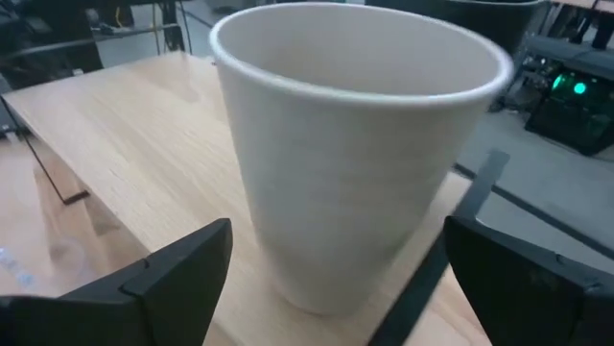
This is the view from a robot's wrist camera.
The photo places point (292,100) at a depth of 6.7 centimeters.
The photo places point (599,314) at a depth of 5.6 centimeters.
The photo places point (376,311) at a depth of 15.4 centimeters.
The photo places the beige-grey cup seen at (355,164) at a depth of 7.6 centimeters.
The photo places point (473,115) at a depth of 7.5 centimeters.
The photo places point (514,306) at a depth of 7.5 centimeters.
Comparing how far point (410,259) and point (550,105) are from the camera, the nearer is point (410,259).
